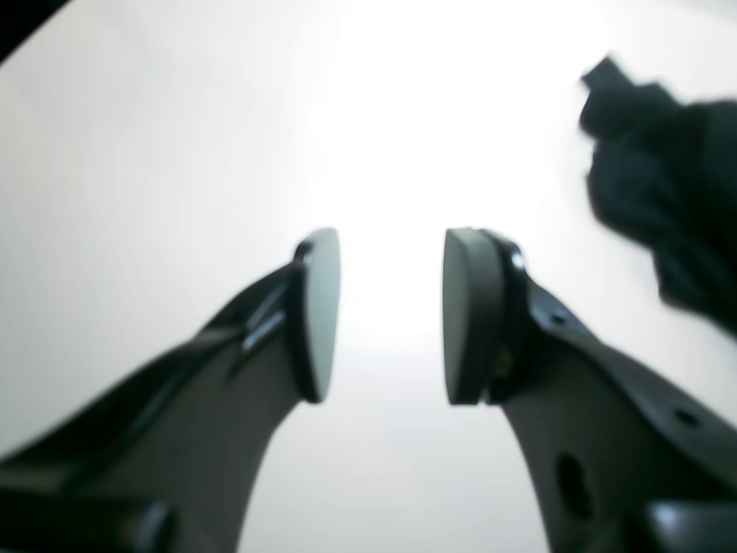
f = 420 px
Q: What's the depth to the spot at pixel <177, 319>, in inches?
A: Seen from the camera, the spot at pixel <177, 319> lies at a depth of 9.7 inches.
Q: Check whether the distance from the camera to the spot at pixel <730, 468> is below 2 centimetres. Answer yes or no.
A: No
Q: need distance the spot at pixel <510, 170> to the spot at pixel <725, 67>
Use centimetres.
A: The estimated distance from the spot at pixel <725, 67> to the spot at pixel <510, 170> is 34.3 centimetres.
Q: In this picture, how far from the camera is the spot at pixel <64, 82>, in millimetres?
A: In camera coordinates, the spot at pixel <64, 82> has a depth of 336 millimetres.
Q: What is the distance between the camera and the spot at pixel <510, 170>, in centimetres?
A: Looking through the camera, the spot at pixel <510, 170> is about 32.5 centimetres away.
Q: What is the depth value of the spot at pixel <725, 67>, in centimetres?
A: From where the picture was taken, the spot at pixel <725, 67> is about 43.7 centimetres away.
